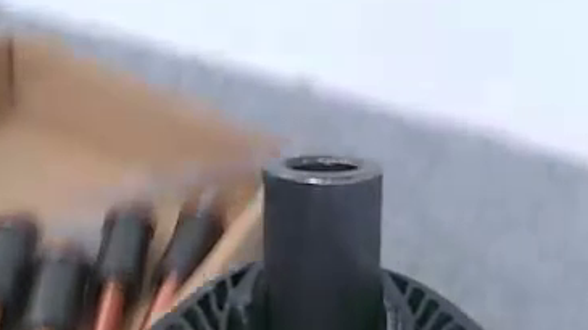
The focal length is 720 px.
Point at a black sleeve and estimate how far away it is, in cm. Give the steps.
Location: (321, 253)
Opposite edges: (265, 277), (382, 277)
Span in the image = 382 - 265 = 117 px
Actual span ≈ 1.9 cm
Depth = focal length × actual span / span in the image = 720 × 1.9 / 117 = 11.7 cm
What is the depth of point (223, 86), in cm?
41.7
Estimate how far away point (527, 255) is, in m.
0.359
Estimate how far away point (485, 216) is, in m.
0.376
